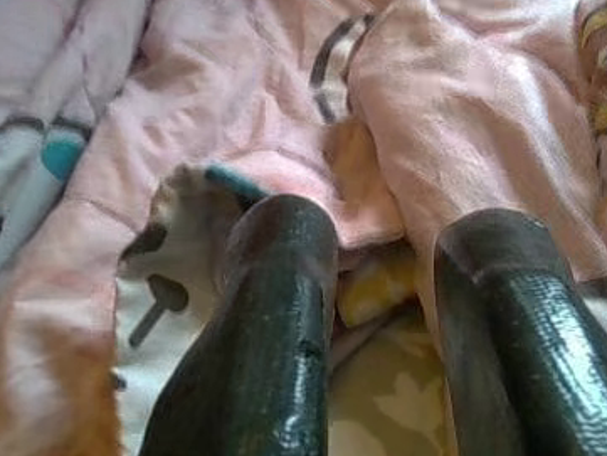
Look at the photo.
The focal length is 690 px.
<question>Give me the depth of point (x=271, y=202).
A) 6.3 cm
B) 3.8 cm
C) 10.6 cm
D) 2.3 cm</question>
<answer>C</answer>
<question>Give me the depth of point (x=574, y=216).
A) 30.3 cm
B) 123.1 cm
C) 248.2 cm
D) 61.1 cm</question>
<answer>A</answer>
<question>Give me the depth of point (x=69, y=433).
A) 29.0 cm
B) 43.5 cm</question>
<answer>A</answer>
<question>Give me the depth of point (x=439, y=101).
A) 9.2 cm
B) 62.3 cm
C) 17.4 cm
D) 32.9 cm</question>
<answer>D</answer>
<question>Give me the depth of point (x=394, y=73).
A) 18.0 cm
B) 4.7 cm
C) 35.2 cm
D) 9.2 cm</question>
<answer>C</answer>
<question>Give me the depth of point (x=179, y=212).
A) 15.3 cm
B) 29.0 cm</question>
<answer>B</answer>
